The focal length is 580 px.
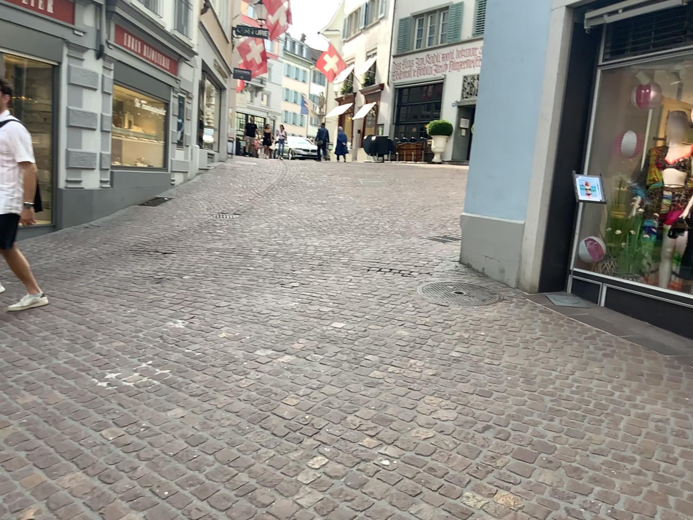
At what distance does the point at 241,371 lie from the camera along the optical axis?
3486mm

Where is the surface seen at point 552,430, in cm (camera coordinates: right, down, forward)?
(102, 83, 279)

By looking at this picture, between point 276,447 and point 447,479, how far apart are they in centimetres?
77

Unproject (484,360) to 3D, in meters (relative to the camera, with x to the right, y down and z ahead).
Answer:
(0.93, 0.65, 3.72)

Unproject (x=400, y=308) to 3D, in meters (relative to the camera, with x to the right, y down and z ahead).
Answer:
(0.50, 0.40, 4.80)

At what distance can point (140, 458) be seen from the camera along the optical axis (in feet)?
8.28

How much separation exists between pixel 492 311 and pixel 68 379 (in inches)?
128

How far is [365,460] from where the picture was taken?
8.17 feet

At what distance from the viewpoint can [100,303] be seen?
4898 millimetres

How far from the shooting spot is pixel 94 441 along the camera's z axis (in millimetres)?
2670

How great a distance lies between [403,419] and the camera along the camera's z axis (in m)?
2.87

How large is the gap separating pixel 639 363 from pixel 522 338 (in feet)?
2.50

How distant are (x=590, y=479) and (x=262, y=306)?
118 inches

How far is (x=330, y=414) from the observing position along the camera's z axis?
2922 millimetres

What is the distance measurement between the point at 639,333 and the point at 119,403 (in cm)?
378

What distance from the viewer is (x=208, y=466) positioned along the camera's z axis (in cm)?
245

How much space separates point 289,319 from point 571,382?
2.08m

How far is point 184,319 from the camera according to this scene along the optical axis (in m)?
4.48
